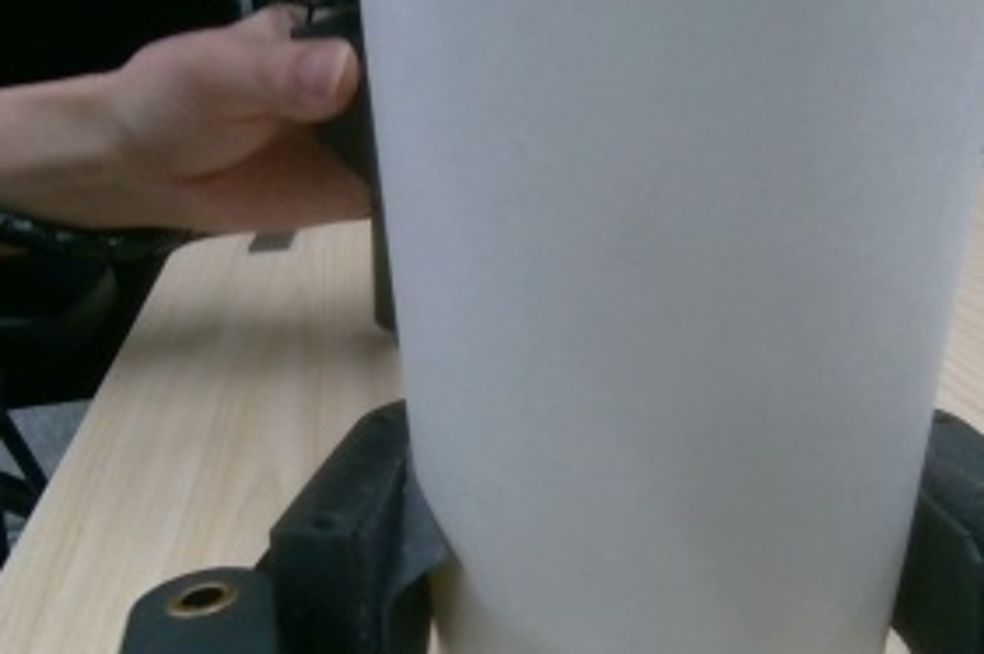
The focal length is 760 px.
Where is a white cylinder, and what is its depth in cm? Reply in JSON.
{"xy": [681, 148], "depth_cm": 4.8}
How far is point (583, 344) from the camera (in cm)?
5.5
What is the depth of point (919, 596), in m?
0.076
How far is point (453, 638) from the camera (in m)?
0.077
